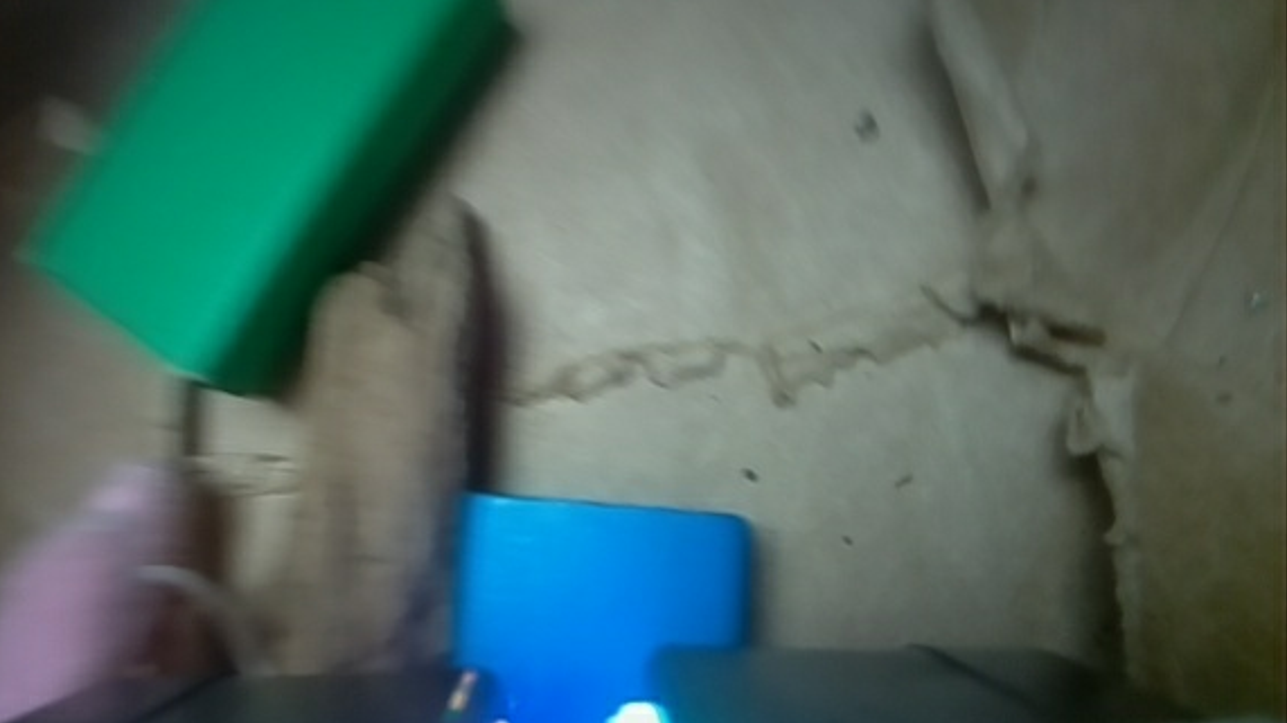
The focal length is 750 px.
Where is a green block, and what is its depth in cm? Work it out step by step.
Location: (291, 106)
Edges: (163, 46), (392, 202)
Span in the image = √((392 − 163)² + (202 − 46)²) = 277 px
True span ≈ 3.4 cm
Depth = focal length × true span ÷ span in the image = 750 × 3.4 ÷ 277 = 9.2 cm
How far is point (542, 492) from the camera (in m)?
0.090
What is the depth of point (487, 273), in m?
0.094
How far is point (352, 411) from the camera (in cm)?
8.6
